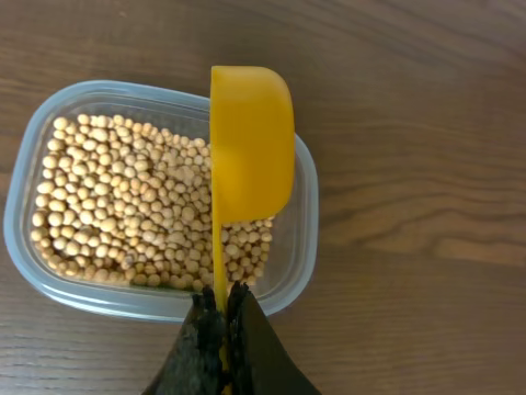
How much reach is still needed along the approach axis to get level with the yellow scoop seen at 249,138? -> 4 cm.
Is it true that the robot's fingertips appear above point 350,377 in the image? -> Yes.
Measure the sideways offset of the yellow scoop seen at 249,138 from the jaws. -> Right by 1 cm.
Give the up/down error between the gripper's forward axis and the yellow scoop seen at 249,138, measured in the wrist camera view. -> Up by 4 cm.
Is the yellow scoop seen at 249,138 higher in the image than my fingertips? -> Yes.
